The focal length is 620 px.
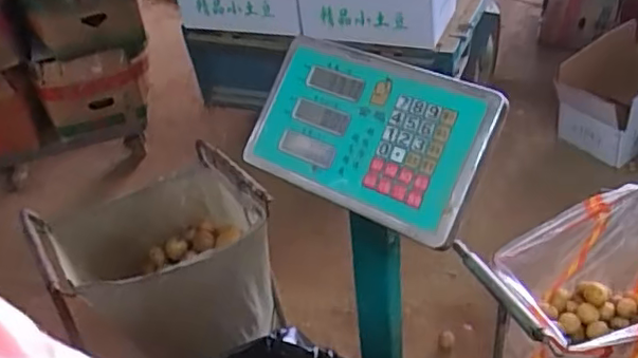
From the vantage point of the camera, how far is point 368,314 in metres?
0.77

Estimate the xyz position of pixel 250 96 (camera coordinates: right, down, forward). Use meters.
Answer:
(-0.219, -0.266, 2.005)

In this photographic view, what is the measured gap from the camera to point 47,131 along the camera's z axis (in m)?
1.89

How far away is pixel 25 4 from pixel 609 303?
1.71 metres

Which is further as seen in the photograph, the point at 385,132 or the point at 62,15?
the point at 62,15

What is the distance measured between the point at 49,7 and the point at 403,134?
158.1 cm

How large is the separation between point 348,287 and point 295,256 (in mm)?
168

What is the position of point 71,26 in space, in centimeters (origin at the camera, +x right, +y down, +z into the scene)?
(-72.9, -45.1, 185.2)

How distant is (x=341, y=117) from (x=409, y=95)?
0.241 feet

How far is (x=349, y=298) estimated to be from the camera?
1.63 metres

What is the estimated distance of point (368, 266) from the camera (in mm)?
720

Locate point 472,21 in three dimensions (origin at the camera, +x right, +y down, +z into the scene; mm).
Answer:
(429, -440, 1712)

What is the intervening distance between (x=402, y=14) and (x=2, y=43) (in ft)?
3.79

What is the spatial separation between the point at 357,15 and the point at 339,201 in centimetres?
118.8

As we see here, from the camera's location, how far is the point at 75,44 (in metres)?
1.87

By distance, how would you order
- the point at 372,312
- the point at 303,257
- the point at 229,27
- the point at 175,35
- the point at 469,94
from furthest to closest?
the point at 175,35
the point at 229,27
the point at 303,257
the point at 372,312
the point at 469,94

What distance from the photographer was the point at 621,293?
1011 mm

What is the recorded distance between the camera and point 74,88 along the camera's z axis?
6.232ft

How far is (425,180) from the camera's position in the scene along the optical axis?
557mm

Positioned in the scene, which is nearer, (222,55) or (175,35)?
(222,55)

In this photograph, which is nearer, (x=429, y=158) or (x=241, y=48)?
(x=429, y=158)

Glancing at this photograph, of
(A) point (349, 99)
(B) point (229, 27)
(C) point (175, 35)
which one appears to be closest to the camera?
(A) point (349, 99)

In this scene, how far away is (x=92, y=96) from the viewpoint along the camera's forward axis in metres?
1.97
